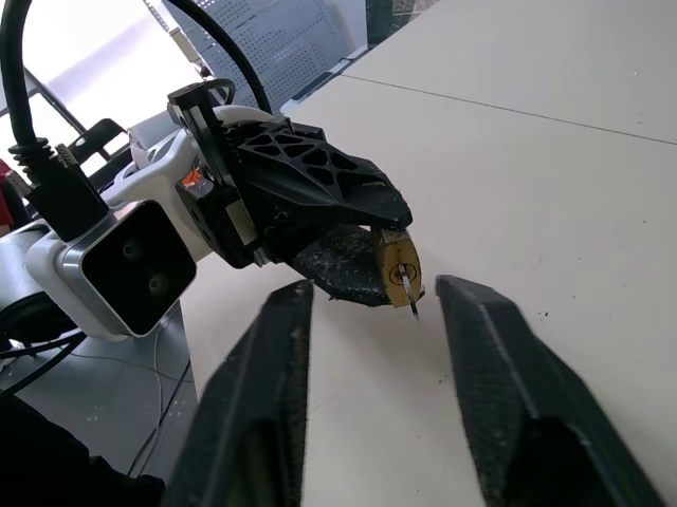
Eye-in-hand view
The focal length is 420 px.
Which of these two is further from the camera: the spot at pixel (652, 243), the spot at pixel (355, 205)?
The spot at pixel (652, 243).

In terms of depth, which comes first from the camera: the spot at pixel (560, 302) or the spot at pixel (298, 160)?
The spot at pixel (298, 160).

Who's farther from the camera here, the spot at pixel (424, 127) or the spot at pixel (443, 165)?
The spot at pixel (424, 127).

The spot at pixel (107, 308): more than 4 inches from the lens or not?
Yes.

